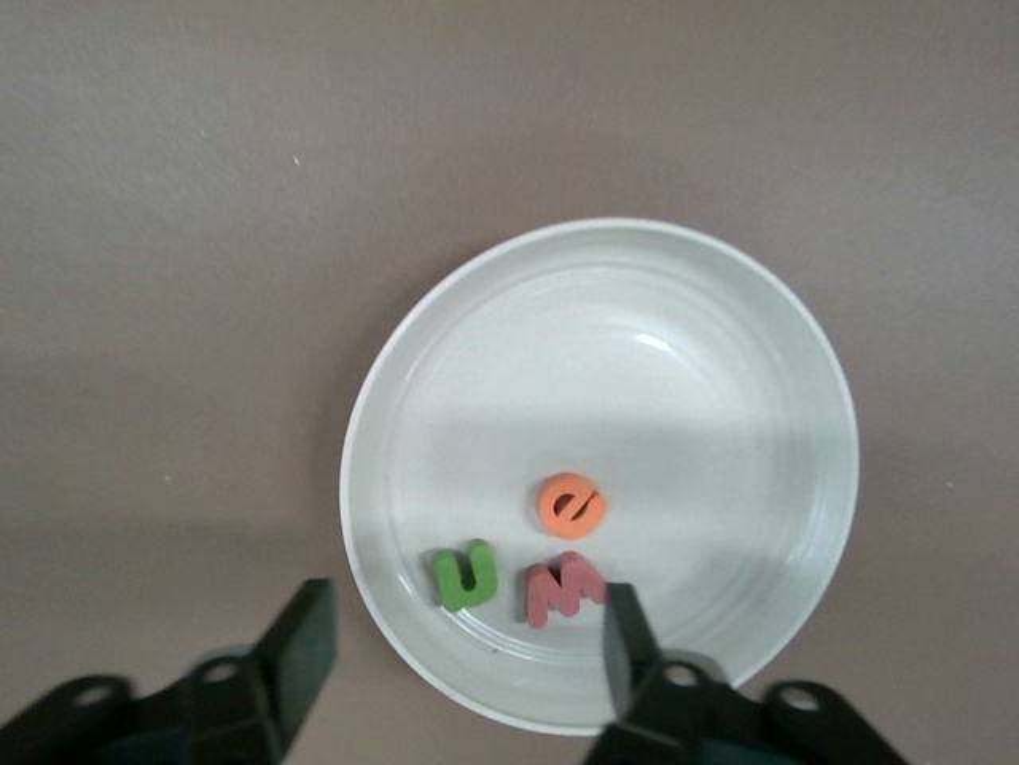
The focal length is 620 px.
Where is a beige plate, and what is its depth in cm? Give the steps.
Location: (636, 384)
Edges: (348, 556), (847, 386)
Apparent span = √((847 - 348)² + (556 - 386)²) = 527 px
Physical span ≈ 19.6 cm
Distance from the camera = focal length × physical span / apparent span = 620 × 19.6 / 527 = 23.1 cm
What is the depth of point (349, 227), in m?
0.229
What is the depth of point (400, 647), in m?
0.227
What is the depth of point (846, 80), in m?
0.244
